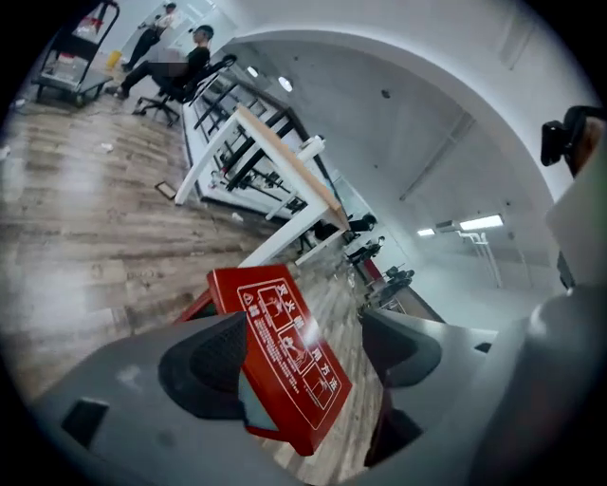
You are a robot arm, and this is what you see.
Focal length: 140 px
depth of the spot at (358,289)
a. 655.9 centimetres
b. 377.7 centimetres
b
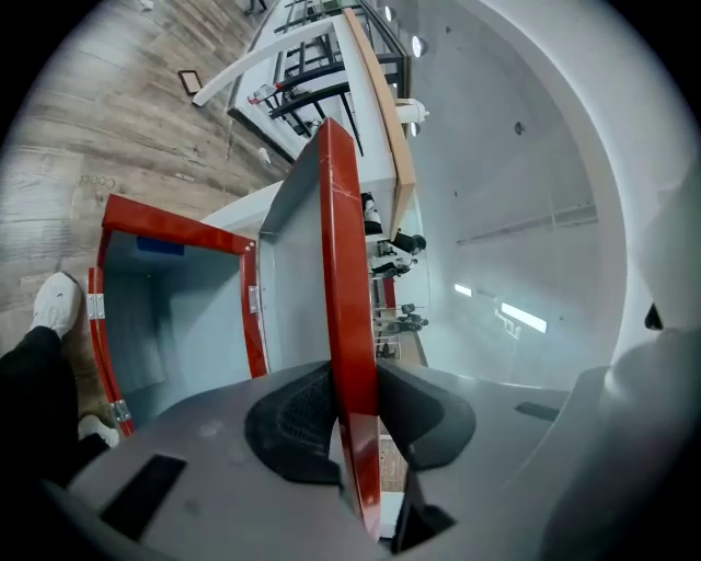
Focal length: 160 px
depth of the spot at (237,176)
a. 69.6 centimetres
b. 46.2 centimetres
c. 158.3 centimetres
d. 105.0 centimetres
a
